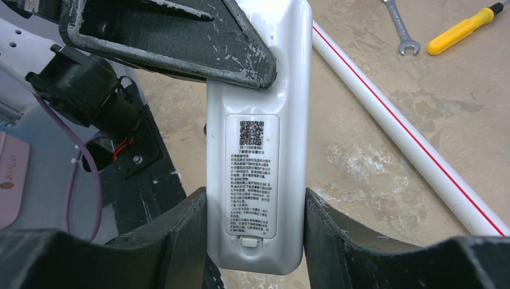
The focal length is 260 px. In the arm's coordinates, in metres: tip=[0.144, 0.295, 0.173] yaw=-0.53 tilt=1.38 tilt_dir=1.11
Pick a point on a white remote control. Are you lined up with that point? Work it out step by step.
White remote control: at (257, 118)
Where the gripper would land, going straight down: (256, 194)
Gap right in the picture ≈ 0.018 m
Gap up in the picture ≈ 0.015 m
Picture right, in the arm's axes = (cos(yaw), sin(yaw)) = (cos(-0.53), sin(-0.53)) = (0.863, -0.506)
Picture up, in the arm's axes = (-sin(yaw), cos(yaw)) = (0.506, 0.863)
Move = gap right * picture right + gap up * picture up = 0.018 * (0.863, -0.506) + 0.015 * (0.506, 0.863) = (0.023, 0.004) m
Target = tip + move = (0.144, 0.295) + (0.023, 0.004) = (0.167, 0.299) m
Distance to move = sqrt(0.023^2 + 0.004^2) = 0.023 m
Lined up (within 0.02 m)? 0.023 >= 0.02, so no
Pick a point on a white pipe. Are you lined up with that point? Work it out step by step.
White pipe: at (480, 220)
Where the gripper would land, going straight down: (256, 194)
Gap right in the picture ≈ 0.152 m
Gap up in the picture ≈ 0.006 m, ignoring height (the point only appears below the landing spot because of the viewpoint)
Picture right, in the arm's axes = (cos(yaw), sin(yaw)) = (cos(-0.53), sin(-0.53)) = (0.863, -0.506)
Picture up, in the arm's axes = (-sin(yaw), cos(yaw)) = (0.506, 0.863)
Move = gap right * picture right + gap up * picture up = 0.152 * (0.863, -0.506) + 0.006 * (0.506, 0.863) = (0.134, -0.072) m
Target = tip + move = (0.144, 0.295) + (0.134, -0.072) = (0.278, 0.223) m
Distance to move = sqrt(0.134^2 + (-0.072)^2) = 0.152 m
Lined up (within 0.02 m)? 0.152 >= 0.02, so no
